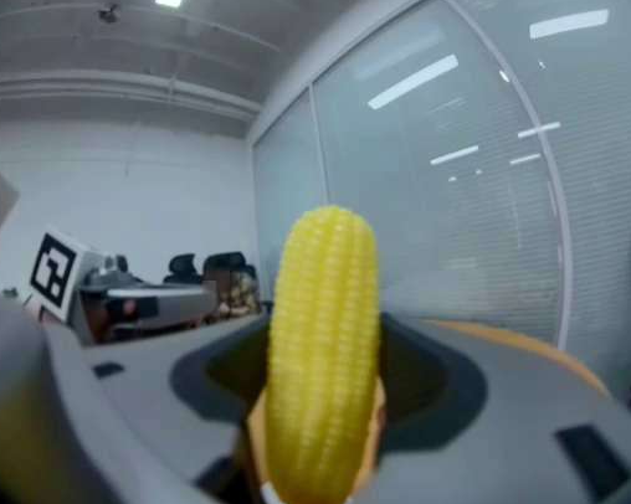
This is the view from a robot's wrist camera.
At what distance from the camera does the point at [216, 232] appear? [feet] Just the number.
6.0

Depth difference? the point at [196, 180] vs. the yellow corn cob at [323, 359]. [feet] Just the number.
5.5

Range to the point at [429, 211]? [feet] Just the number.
2.3

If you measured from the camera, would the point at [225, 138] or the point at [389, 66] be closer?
point at [389, 66]

